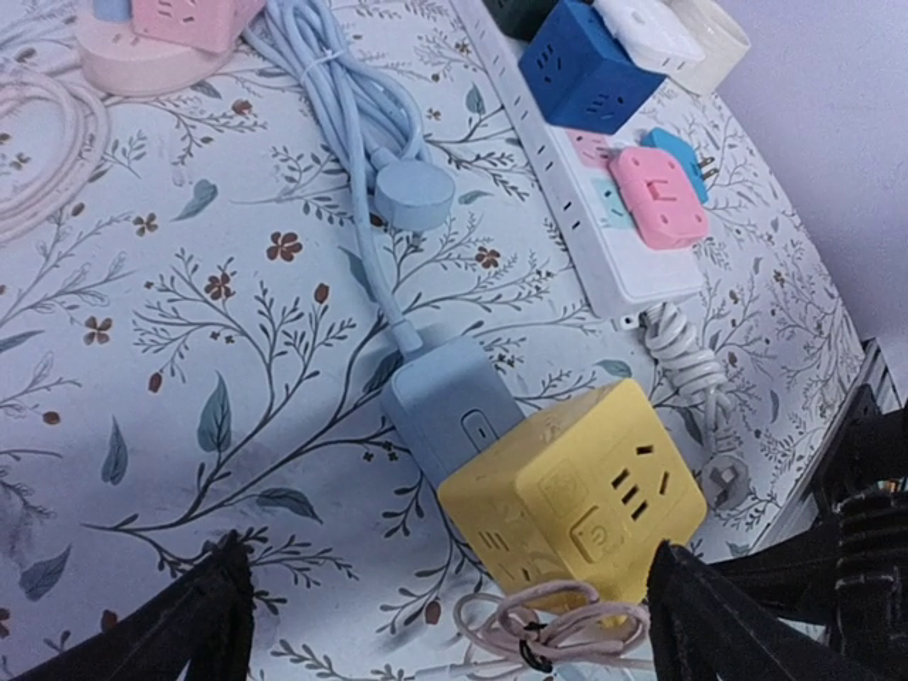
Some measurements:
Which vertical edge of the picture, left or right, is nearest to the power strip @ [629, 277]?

Right.

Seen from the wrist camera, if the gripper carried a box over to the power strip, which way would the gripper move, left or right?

Right.

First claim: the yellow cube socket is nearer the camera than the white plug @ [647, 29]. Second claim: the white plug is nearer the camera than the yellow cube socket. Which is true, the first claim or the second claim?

The first claim.

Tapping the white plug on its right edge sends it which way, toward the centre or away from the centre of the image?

Toward the centre.

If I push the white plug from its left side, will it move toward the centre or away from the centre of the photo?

Away from the centre.

